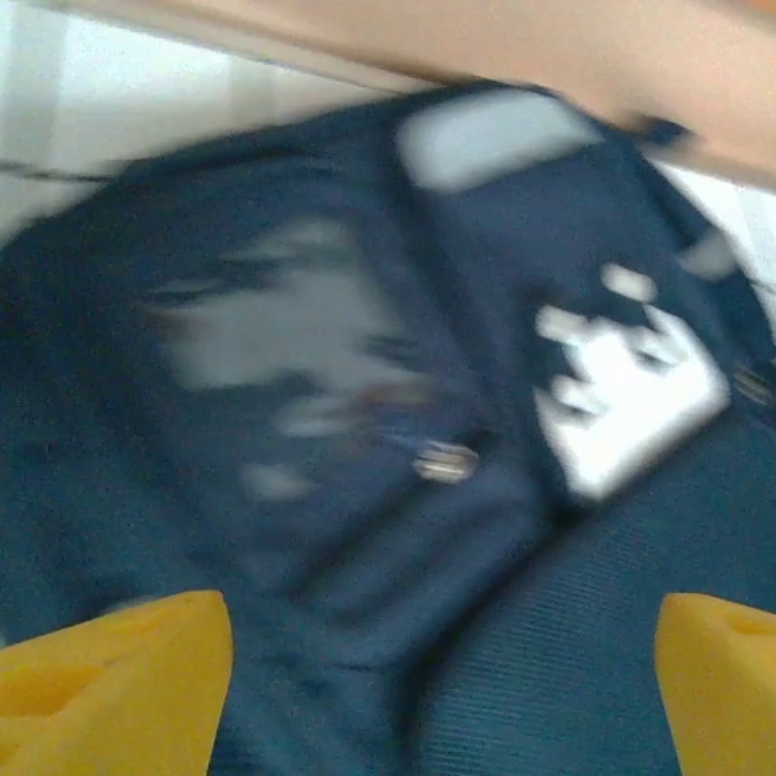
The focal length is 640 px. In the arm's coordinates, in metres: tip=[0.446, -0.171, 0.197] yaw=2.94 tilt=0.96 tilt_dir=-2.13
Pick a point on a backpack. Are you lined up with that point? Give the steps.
Backpack: at (408, 372)
Going straight down, the gripper lands at: (254, 649)
Offset right in the image ~ 0.052 m
Offset up in the image ~ 0.109 m
Image right, in the arm's axes = (cos(yaw), sin(yaw)) = (cos(2.94), sin(2.94)) = (-0.980, 0.200)
Image up, in the arm's axes = (-sin(yaw), cos(yaw)) = (-0.200, -0.980)
Move = offset right * image right + offset up * image up = 0.052 * (-0.980, 0.200) + 0.109 * (-0.200, -0.980) = (-0.073, -0.096) m
Target = tip + move = (0.446, -0.171) + (-0.073, -0.096) = (0.373, -0.267) m
Distance to move = sqrt((-0.073)**2 + (-0.096)**2) = 0.121 m
Lined up (within 0.02 m)? 0.121 >= 0.02, so no
